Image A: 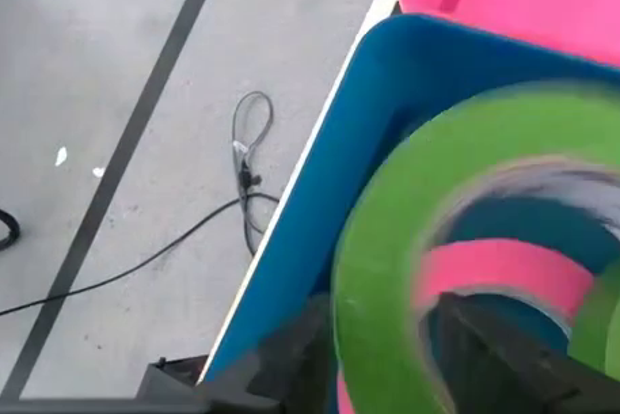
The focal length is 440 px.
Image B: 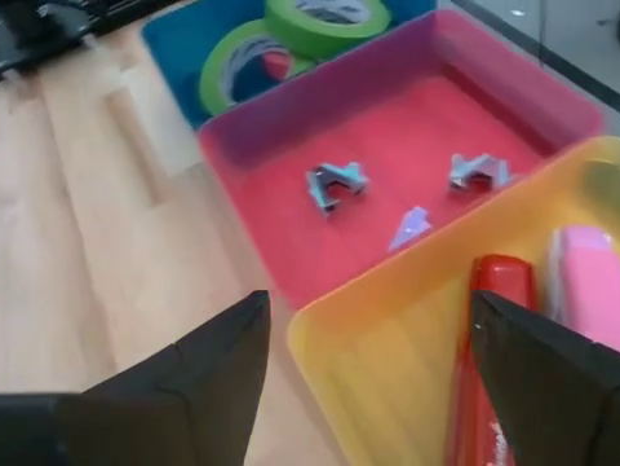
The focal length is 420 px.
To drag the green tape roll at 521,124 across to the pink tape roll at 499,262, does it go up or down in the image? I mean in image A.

down

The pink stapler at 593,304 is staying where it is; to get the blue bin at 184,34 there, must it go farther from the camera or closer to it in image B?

closer

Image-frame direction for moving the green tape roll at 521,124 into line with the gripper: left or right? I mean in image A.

left

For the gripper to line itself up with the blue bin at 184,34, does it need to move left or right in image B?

left

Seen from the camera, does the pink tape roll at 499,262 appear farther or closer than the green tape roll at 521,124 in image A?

farther

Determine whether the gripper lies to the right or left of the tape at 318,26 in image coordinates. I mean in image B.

right

